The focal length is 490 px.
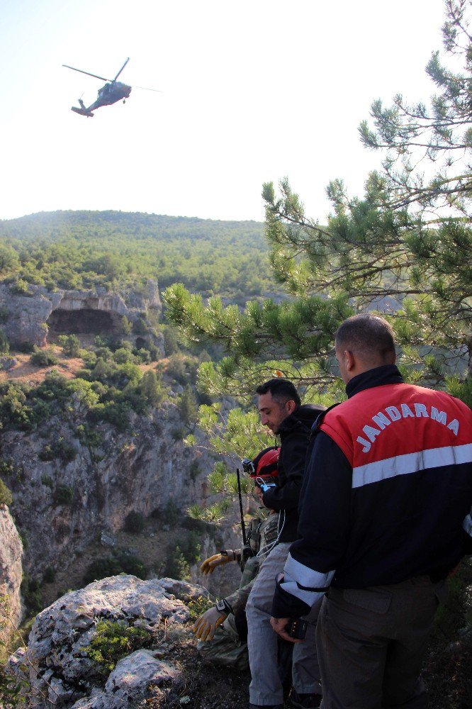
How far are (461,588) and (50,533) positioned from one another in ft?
71.6

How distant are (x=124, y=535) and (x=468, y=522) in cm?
2570

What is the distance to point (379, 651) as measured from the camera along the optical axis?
1478mm

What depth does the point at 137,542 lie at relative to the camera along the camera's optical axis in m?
24.6

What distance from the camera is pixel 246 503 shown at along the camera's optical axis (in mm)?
14727

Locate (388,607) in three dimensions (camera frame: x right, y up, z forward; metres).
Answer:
(0.45, -0.74, 1.44)

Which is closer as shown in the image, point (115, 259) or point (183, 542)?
point (183, 542)

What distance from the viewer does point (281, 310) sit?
439cm

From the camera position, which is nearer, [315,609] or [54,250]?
[315,609]

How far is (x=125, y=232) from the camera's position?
7794 centimetres

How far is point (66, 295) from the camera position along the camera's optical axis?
33031 millimetres

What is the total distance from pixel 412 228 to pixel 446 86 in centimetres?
143

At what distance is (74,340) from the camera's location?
3088 centimetres

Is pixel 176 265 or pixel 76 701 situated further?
pixel 176 265

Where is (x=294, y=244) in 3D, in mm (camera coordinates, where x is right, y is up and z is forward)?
(626, 1172, 5250)

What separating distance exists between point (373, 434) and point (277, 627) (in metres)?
0.72

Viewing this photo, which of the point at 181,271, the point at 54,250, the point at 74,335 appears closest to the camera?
the point at 74,335

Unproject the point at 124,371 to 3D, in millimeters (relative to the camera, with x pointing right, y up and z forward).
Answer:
(-6899, -1073, 30328)

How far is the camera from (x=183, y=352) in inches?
1489

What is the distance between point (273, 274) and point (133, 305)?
32602 millimetres

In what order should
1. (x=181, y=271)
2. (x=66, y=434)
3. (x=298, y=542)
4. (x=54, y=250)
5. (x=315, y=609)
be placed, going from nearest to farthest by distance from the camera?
(x=298, y=542)
(x=315, y=609)
(x=66, y=434)
(x=54, y=250)
(x=181, y=271)

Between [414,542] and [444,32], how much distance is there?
4668 millimetres

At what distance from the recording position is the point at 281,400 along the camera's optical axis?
244 centimetres
